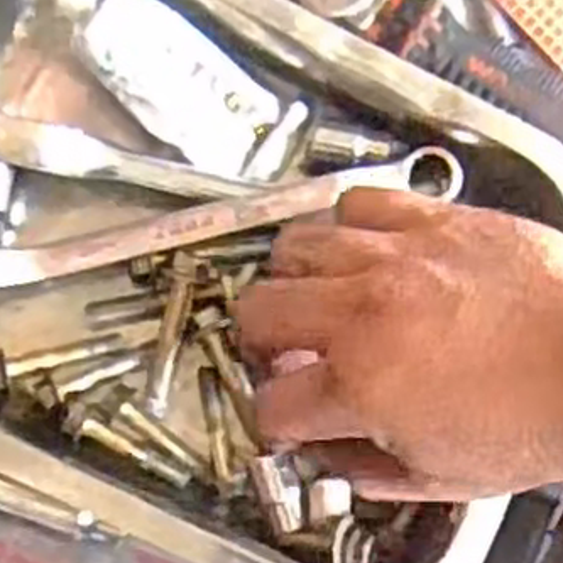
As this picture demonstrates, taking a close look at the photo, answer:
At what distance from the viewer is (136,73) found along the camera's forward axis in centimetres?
41.3

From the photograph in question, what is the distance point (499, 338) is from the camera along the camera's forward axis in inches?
12.90

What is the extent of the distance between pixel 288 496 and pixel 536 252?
12.9 centimetres

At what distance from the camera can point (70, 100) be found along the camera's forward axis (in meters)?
0.467

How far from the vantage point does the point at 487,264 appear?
342 millimetres

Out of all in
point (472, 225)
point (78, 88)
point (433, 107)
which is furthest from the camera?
point (78, 88)

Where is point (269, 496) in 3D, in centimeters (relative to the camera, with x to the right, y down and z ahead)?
(-0.4, 7.6, 41.3)

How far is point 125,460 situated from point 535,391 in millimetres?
158

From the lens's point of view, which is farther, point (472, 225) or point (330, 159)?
point (330, 159)

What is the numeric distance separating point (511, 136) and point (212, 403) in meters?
0.144

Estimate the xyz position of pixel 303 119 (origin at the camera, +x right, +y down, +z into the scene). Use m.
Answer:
(0.008, -0.060, 0.439)

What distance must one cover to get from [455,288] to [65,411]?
156mm

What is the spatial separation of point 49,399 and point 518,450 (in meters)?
0.173

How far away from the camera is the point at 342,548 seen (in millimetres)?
392

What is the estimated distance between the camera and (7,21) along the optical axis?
17.35 inches

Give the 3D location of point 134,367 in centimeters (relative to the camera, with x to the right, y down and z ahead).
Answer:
(-5.3, 3.1, 42.6)

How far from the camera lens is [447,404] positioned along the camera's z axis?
32.9 cm

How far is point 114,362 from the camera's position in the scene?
0.426 meters

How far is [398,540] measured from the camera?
39.9 centimetres

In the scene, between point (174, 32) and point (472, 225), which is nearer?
point (472, 225)

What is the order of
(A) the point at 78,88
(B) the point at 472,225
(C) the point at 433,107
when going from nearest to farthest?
(B) the point at 472,225, (C) the point at 433,107, (A) the point at 78,88

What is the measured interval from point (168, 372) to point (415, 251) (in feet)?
0.387
